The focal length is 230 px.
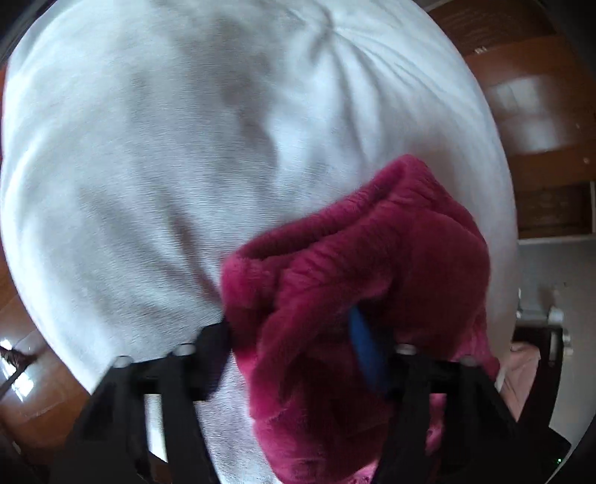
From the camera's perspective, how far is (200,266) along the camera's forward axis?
113mm

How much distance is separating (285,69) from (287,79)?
0.036 feet

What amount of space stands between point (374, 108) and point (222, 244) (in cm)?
18.3

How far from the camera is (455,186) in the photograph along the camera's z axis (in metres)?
0.207

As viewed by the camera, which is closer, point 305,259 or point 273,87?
point 305,259

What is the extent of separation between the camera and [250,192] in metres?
0.125

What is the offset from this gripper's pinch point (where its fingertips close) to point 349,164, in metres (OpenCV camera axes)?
(0.040, -0.096, 0.029)

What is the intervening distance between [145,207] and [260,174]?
6.7cm

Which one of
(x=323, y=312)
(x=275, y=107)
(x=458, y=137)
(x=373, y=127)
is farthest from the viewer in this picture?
(x=458, y=137)

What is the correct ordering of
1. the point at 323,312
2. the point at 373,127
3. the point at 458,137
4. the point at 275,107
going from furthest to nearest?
1. the point at 458,137
2. the point at 373,127
3. the point at 275,107
4. the point at 323,312

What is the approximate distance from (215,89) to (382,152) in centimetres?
14.0

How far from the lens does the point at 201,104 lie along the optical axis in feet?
0.373

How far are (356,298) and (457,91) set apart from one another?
395 millimetres

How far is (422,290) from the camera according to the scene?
0.352 ft

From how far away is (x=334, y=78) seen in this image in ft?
0.532

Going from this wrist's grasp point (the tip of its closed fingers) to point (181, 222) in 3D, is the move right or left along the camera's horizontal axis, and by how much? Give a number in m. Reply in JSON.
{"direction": "left", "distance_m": 0.058}

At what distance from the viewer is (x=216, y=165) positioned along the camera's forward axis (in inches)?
4.58

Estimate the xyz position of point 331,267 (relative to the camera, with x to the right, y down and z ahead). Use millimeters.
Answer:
(16, 9, 104)

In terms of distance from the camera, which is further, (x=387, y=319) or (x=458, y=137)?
(x=458, y=137)

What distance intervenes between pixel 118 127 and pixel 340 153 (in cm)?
15.2

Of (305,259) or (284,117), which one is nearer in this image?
(305,259)

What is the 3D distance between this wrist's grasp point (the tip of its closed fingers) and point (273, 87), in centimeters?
15.2

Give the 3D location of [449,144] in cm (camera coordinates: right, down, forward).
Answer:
(18.9, -12.6, 21.8)

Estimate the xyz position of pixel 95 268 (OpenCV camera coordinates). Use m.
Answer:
(-0.109, 0.011, 0.092)

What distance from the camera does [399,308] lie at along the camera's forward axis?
11.2 centimetres

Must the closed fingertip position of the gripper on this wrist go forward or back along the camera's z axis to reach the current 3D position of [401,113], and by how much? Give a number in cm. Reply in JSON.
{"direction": "forward", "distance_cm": 6.5}

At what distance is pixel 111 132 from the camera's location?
94 mm
